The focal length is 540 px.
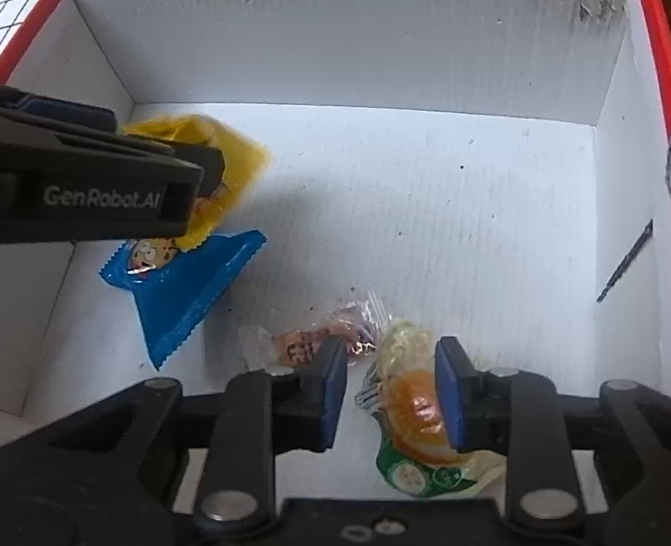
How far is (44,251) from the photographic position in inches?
9.98

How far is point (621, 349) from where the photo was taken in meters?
0.174

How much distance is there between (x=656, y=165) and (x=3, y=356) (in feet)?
0.940

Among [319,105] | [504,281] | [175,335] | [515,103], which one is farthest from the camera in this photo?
[319,105]

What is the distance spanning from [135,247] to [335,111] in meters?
0.132

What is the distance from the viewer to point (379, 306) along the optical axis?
23.7 cm

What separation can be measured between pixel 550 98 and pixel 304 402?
213 mm

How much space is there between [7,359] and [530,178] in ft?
0.899

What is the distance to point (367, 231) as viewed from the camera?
0.255 metres

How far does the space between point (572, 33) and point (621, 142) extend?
55 millimetres

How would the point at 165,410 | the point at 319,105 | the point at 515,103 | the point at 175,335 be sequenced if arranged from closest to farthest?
1. the point at 165,410
2. the point at 175,335
3. the point at 515,103
4. the point at 319,105

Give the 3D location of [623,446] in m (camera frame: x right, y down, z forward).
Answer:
(0.043, 0.028, 0.072)

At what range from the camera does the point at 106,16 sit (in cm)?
24.8

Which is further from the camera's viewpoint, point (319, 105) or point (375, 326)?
point (319, 105)

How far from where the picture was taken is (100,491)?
0.060 m

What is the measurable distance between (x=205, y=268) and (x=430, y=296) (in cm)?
9.7

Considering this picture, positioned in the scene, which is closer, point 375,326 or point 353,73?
point 375,326

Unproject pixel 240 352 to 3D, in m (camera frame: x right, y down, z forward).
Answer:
(-0.043, 0.036, 0.240)

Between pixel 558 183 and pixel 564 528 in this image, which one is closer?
pixel 564 528

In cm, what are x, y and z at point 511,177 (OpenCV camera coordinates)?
(8.5, -4.6, 25.2)

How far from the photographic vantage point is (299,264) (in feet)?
0.833

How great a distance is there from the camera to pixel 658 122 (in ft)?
0.475

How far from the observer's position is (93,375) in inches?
9.72
